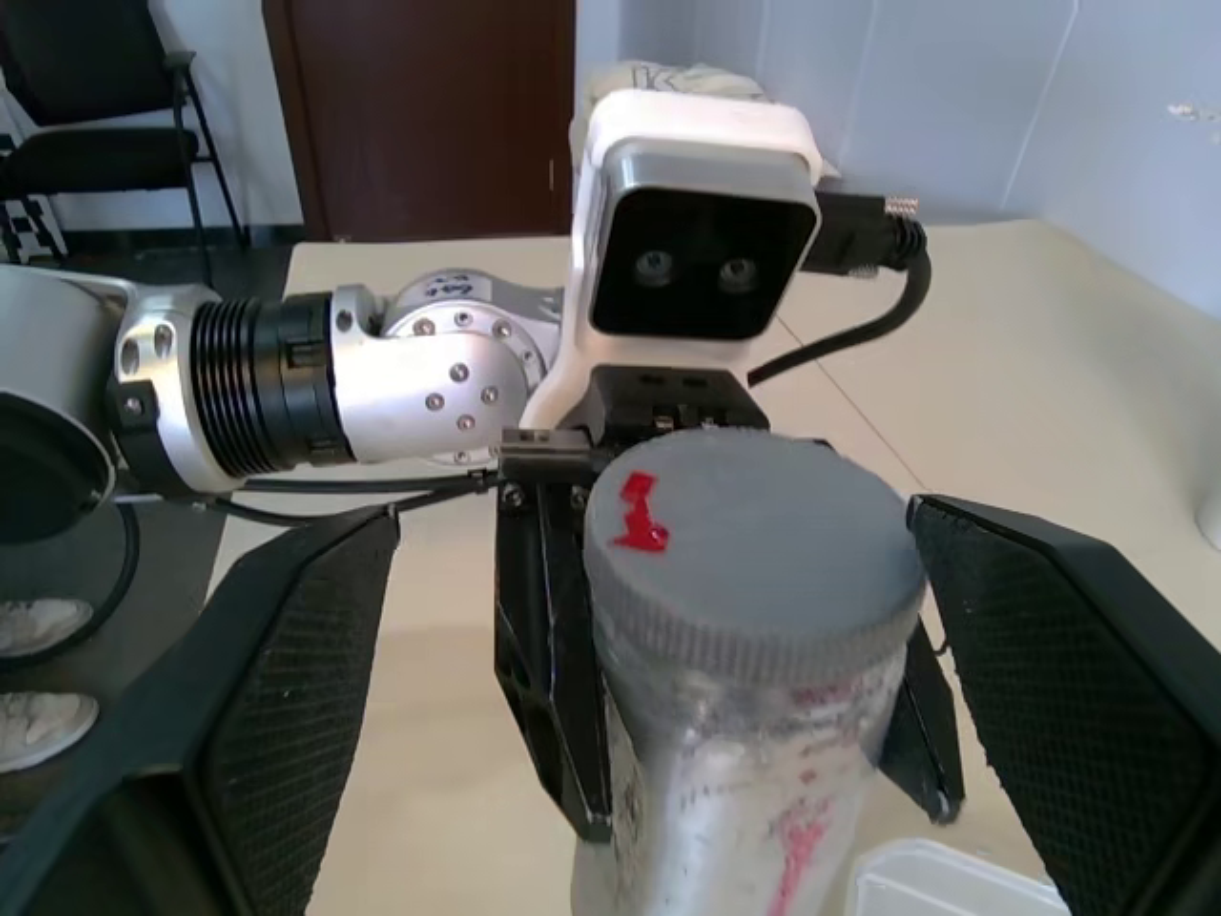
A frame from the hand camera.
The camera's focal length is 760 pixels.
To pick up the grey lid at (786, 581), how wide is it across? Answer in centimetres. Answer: 4.5 centimetres
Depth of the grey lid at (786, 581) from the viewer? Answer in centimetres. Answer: 9.5 centimetres
